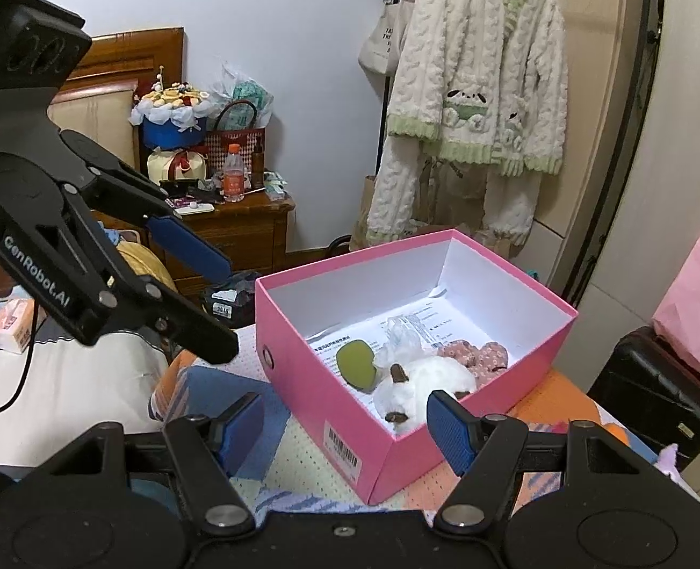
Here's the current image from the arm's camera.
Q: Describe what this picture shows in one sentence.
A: A black gripper is held near an open box containing a white plush toy and a few other small items, on a patterned cloth in a bedroom with fluffy clothes hanging in the background.
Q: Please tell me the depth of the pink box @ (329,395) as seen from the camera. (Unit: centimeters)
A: 28.9 centimetres
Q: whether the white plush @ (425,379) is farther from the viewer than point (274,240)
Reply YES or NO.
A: NO
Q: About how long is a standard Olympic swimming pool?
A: A standard Olympic swimming pool is 50 metres long.
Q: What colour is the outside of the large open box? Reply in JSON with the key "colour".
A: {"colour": "pink"}
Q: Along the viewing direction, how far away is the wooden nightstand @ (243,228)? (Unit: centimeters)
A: 115.4 centimetres
